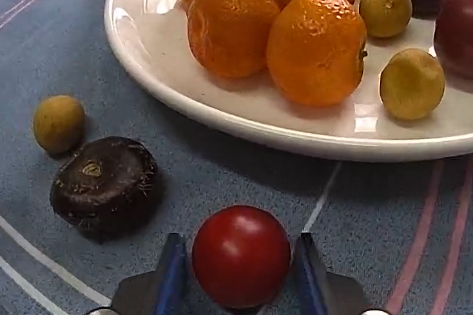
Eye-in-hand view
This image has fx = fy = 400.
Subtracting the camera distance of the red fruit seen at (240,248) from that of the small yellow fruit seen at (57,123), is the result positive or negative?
positive
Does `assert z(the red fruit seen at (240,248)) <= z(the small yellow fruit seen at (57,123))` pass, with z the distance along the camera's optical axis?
yes
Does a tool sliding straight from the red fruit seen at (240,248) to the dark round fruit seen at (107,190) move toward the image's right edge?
no
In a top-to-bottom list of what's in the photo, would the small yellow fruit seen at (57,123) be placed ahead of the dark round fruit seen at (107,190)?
yes
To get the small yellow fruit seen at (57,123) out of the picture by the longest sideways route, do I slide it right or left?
right
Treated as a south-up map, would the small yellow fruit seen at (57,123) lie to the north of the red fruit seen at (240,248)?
no
